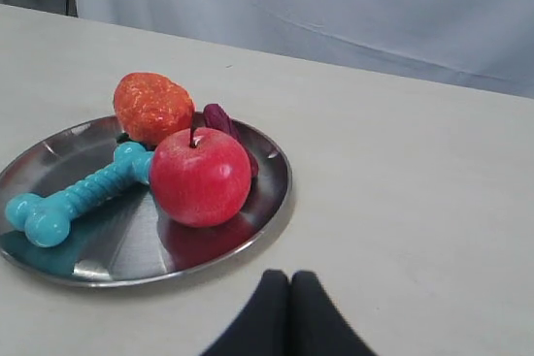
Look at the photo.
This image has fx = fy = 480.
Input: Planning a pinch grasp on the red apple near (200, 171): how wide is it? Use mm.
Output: 79 mm
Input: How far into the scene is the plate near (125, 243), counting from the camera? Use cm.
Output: 38.8 cm
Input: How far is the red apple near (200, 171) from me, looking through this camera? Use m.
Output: 0.365 m
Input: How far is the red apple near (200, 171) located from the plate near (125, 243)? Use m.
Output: 0.090 m
